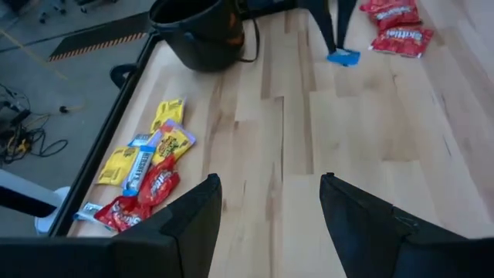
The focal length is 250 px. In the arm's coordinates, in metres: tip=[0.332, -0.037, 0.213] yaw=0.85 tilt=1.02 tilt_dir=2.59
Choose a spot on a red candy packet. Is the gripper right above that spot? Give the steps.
Red candy packet: pixel (162, 178)
Going straight down, the gripper lands at: (311, 274)
Error right in the picture ≈ -0.208 m
Error up in the picture ≈ 0.140 m
Picture right, in the arm's axes = (cos(yaw), sin(yaw)) = (cos(0.85), sin(0.85)) = (0.660, 0.751)
Picture up, in the arm's axes = (-sin(yaw), cos(yaw)) = (-0.751, 0.660)
Move = error right × picture right + error up × picture up = -0.208 × (0.660, 0.751) + 0.140 × (-0.751, 0.660) = (-0.242, -0.064) m
Goal = tip + move = (0.332, -0.037) + (-0.242, -0.064) = (0.090, -0.101) m
Length of the move = √((-0.242)² + (-0.064)²) = 0.250 m
Lined up (within 0.02 m)? 0.250 ≥ 0.02, so no
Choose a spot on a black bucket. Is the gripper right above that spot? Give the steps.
Black bucket: pixel (197, 24)
Going straight down, the gripper lands at: (311, 274)
Error right in the picture ≈ -0.127 m
Error up in the picture ≈ 0.364 m
Picture right, in the arm's axes = (cos(yaw), sin(yaw)) = (cos(0.85), sin(0.85)) = (0.660, 0.751)
Picture up, in the arm's axes = (-sin(yaw), cos(yaw)) = (-0.751, 0.660)
Move = error right × picture right + error up × picture up = -0.127 × (0.660, 0.751) + 0.364 × (-0.751, 0.660) = (-0.357, 0.145) m
Goal = tip + move = (0.332, -0.037) + (-0.357, 0.145) = (-0.025, 0.108) m
Length of the move = √((-0.357)² + 0.145²) = 0.385 m
Lined up (within 0.02 m)? 0.385 ≥ 0.02, so no
